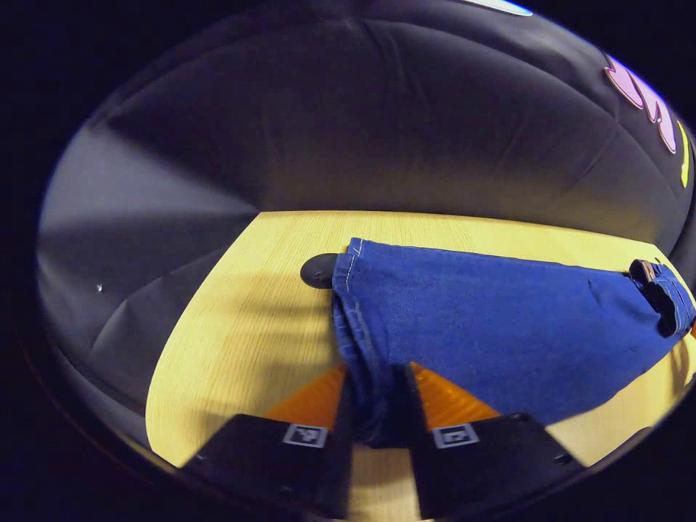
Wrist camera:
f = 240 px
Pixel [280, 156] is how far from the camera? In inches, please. 9.7 in
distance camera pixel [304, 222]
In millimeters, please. 314 mm
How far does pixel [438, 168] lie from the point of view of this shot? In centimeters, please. 24.5 cm
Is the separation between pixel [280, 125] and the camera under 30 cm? Yes
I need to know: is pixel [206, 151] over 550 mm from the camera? No
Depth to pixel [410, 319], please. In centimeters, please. 16.2 cm
